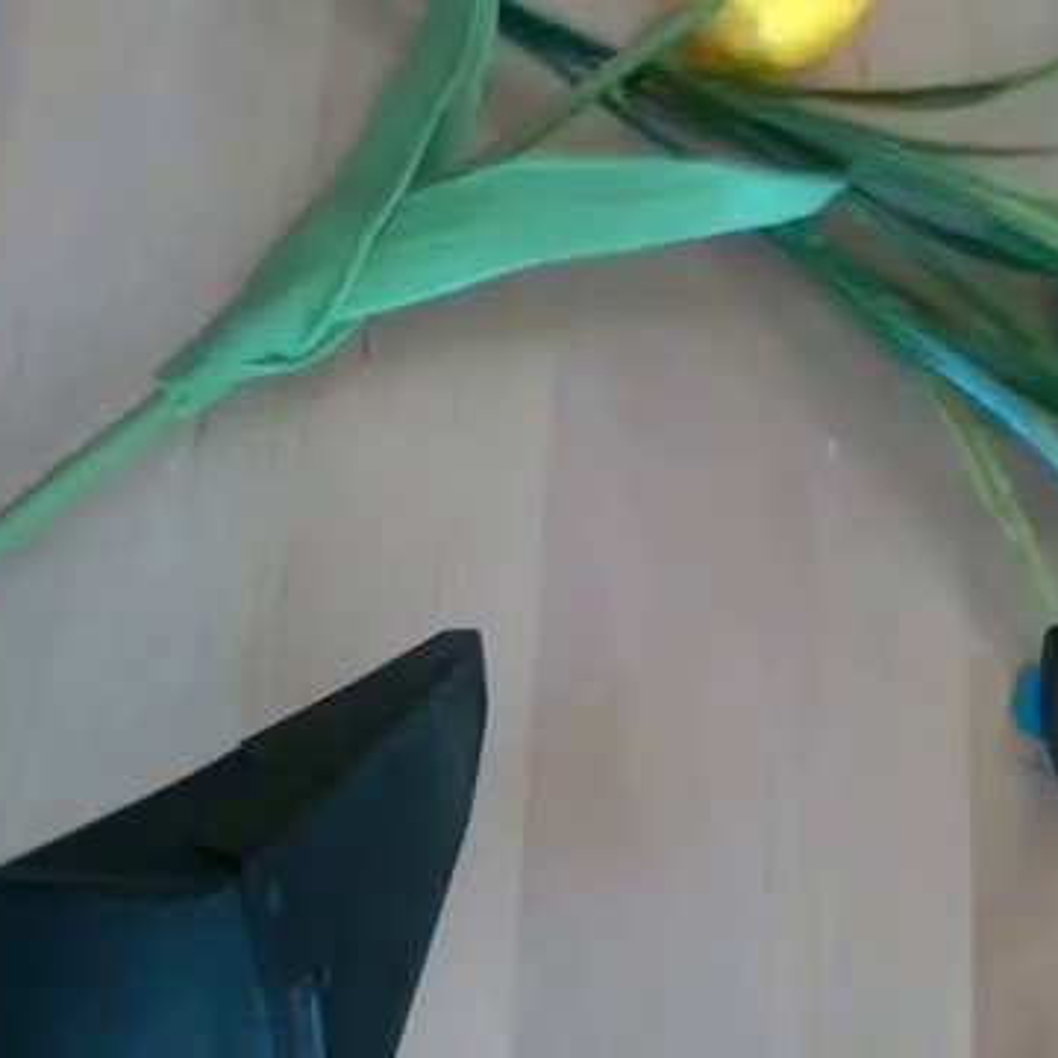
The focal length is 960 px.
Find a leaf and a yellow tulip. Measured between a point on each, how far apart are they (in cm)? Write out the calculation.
Leaf: pixel (542, 210), depth ≈ 15.3 cm
Yellow tulip: pixel (733, 48), depth ≈ 17.7 cm
Gap in the image plane ≈ 5.0 cm
Depth gap = 17.7 - 15.3 = 2.4 cm
Straight-line distance = √(gap in the image plane² + depth gap²) = √(5.0² + 2.4²) = 5.5 cm
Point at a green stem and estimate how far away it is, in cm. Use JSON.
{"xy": [145, 421], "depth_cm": 15.0}
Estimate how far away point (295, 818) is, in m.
0.065
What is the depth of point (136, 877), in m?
0.057
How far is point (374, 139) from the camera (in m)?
0.157
